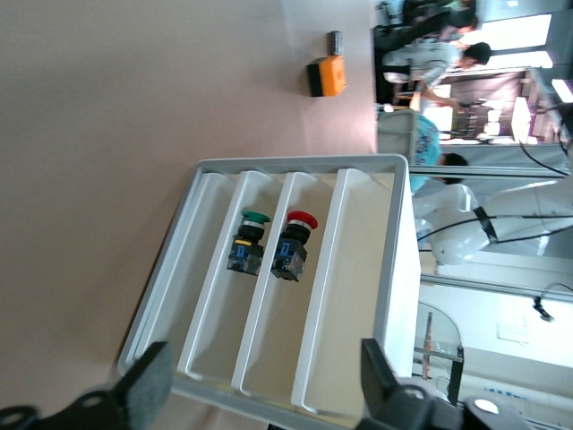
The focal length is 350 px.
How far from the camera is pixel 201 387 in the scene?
34.5 centimetres

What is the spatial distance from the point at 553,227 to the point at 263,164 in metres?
1.008

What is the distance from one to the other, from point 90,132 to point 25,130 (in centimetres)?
5.9

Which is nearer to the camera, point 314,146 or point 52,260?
point 52,260

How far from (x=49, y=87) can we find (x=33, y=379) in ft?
0.874

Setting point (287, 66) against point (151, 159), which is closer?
point (151, 159)

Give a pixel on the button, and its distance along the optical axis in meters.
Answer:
(293, 244), 0.387 meters

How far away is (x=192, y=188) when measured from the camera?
18.49 inches

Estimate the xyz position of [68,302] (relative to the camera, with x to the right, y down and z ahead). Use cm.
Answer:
(-21.8, 8.2, 33.9)

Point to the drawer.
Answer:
[304,296]

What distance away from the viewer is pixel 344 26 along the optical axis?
1031mm

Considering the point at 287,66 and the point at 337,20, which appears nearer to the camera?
the point at 287,66

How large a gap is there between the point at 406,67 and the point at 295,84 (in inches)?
85.98

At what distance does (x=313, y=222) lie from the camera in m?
0.410

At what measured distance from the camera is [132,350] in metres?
0.396

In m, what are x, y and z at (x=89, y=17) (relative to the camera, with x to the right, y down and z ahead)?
(-0.195, -0.196, 0.336)

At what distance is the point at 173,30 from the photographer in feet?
1.420

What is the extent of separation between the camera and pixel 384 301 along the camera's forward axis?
12.39 inches

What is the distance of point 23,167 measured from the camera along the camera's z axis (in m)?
0.295
